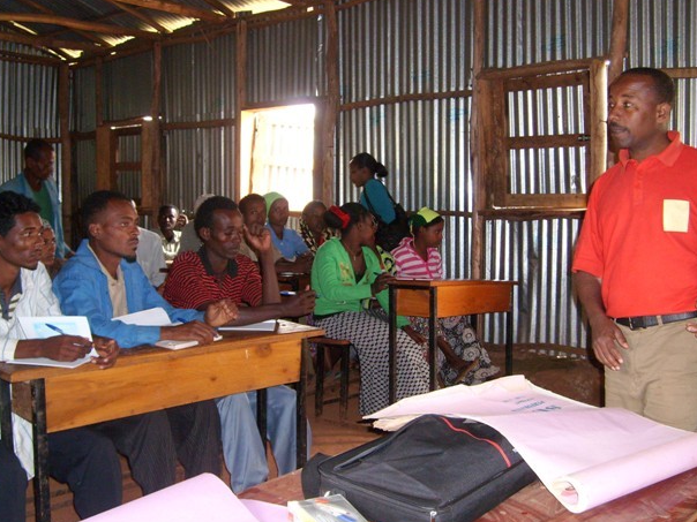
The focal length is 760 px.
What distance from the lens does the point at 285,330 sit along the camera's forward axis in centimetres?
314

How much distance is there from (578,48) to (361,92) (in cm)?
247

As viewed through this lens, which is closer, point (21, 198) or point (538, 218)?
point (21, 198)

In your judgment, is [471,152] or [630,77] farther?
[471,152]

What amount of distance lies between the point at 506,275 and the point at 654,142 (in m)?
4.72

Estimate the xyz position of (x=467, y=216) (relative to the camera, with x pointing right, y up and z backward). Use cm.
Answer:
(114, 43, -723)

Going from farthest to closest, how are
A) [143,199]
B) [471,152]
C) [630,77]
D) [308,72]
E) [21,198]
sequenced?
[143,199] > [308,72] > [471,152] > [21,198] > [630,77]

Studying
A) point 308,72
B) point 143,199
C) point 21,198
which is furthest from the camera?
point 143,199

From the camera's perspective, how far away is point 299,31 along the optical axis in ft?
28.4

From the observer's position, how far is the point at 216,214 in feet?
11.8

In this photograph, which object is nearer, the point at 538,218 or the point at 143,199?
the point at 538,218

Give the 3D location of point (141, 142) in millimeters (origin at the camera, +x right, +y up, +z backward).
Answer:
(-2991, 1717, -10950)

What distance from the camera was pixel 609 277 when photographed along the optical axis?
241 centimetres

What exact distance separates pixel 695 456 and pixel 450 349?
4064mm

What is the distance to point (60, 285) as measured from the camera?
2.97 meters

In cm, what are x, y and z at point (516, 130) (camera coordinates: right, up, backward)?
(153, 119, -689)

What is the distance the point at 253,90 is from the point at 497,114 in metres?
3.49

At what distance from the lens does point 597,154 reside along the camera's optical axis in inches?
246

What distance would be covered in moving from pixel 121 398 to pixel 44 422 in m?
0.28

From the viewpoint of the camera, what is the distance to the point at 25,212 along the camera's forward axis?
9.26 feet

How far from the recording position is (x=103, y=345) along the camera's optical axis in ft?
8.17

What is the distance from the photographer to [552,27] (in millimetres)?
6572

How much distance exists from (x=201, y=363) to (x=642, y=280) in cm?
156
